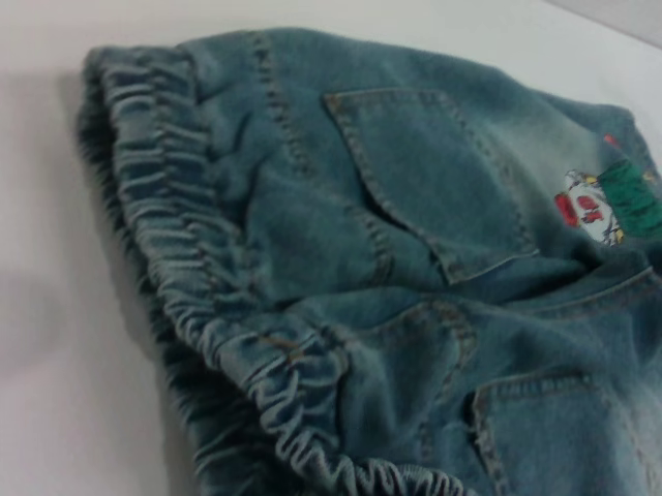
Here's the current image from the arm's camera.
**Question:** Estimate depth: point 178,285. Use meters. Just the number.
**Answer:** 0.211

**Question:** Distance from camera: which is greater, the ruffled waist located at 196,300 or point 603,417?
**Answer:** point 603,417

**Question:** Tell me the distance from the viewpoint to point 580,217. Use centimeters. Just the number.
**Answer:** 42.9

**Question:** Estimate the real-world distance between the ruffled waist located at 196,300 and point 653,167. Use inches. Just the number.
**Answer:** 18.3

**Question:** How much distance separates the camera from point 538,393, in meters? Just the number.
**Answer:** 0.296

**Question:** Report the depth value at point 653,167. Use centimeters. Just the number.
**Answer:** 53.6

